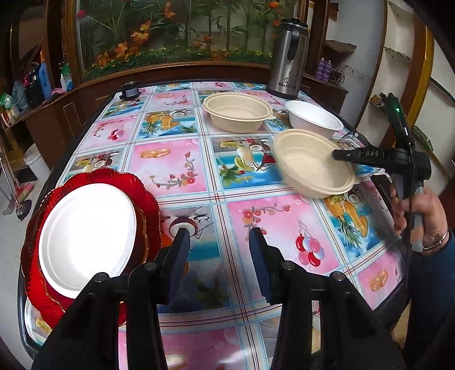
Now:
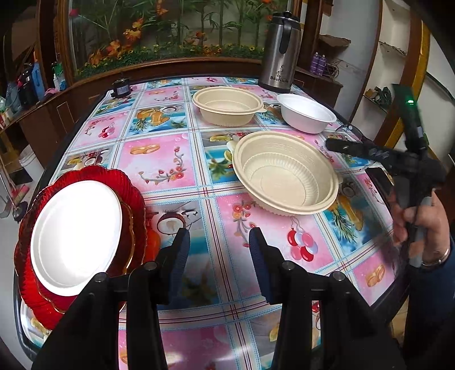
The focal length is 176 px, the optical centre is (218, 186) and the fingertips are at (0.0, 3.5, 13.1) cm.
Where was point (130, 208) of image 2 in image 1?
[142, 212]
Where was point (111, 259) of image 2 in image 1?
[125, 263]
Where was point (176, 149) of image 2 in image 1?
[187, 154]
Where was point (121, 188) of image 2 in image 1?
[134, 192]
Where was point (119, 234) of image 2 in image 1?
[133, 238]
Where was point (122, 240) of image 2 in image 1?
[136, 244]
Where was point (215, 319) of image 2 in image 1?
[226, 322]
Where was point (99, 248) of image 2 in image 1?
[111, 251]
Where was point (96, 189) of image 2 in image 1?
[107, 192]
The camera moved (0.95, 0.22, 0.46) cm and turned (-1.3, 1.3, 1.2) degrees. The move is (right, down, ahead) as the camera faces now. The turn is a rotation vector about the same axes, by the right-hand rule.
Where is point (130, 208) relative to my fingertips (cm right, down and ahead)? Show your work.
In image 1: (142, 212)
Lens distortion: small
Corrected for the turn = (142, 212) rotated by (1.3, -1.3, -1.2) degrees = (138, 210)
Parallax in x = 138 − 130 = 8 px, too small to triangulate
Depth ≈ 16.6 cm
Right of the camera ≈ -9.3 cm
Down from the camera ≈ 2.3 cm
Offset = (right, down, depth) − fingertips = (-9.3, 2.3, 16.6) − (0.0, 3.5, 13.1) = (-9.3, -1.2, 3.5) cm
Would closing now pinch that exact spot? no
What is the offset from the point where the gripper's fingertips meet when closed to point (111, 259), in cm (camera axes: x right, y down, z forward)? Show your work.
In image 1: (125, 263)
Lens distortion: too large to triangulate
Depth ≈ 11.4 cm
Right of the camera ≈ -8.7 cm
Down from the camera ≈ 5.9 cm
Offset = (right, down, depth) − fingertips = (-8.7, 5.9, 11.4) − (0.0, 3.5, 13.1) = (-8.7, 2.4, -1.7) cm
Would closing now pinch that exact spot? no
